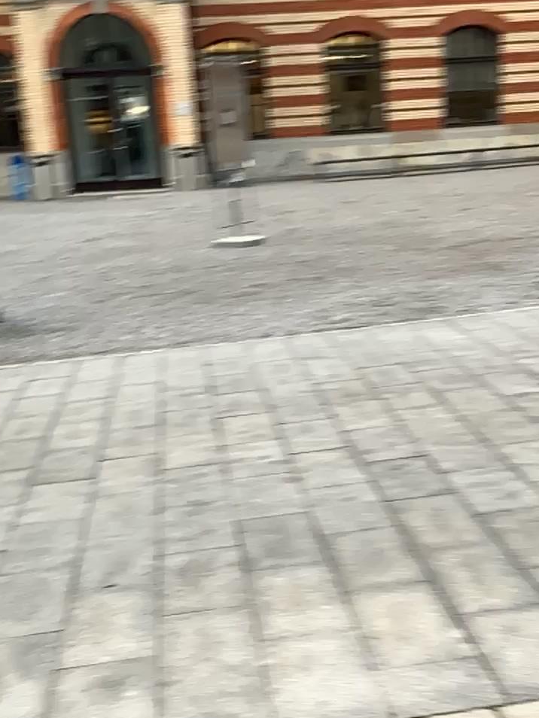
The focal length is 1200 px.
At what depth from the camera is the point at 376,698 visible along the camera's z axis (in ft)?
10.0

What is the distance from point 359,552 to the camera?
412 centimetres

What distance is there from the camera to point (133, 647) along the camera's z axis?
354cm

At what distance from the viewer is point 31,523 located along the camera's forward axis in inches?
189

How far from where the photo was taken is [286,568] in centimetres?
405

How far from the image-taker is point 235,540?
4370 millimetres
